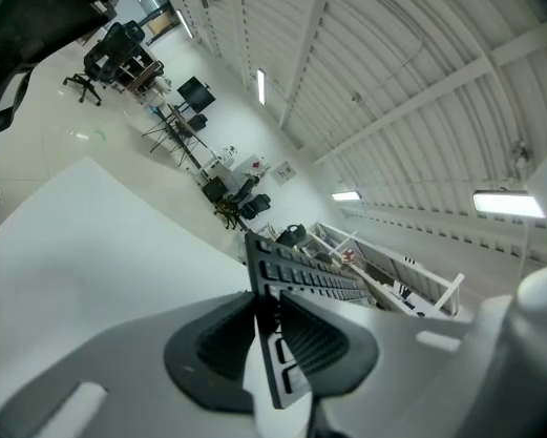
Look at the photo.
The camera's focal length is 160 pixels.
**Question:** Can you measure the surface at (x=240, y=270) to the surface at (x=176, y=103)? A rough figure will do.
**Answer:** 5.3 m.

**Question:** camera-to-surface at (x=384, y=208) minus camera-to-surface at (x=176, y=214)? A rough figure will do.
**Answer:** 1.2 m.

**Question:** Range to the surface at (x=364, y=171)? A rough figure will do.
**Answer:** 2.9 m.

**Question:** At what distance from the camera does the surface at (x=240, y=270) appear? A rough figure will do.
**Answer:** 0.6 m.

**Question:** From this vantage point, how far off is the surface at (x=353, y=192)? A rough figure will do.
**Answer:** 3.0 m.

**Question:** The surface at (x=176, y=103) — depth? A rough figure will do.
**Answer:** 3.5 m.

**Question:** What depth does the camera see the surface at (x=306, y=206) at? A rough figure will do.
**Answer:** 4.5 m.

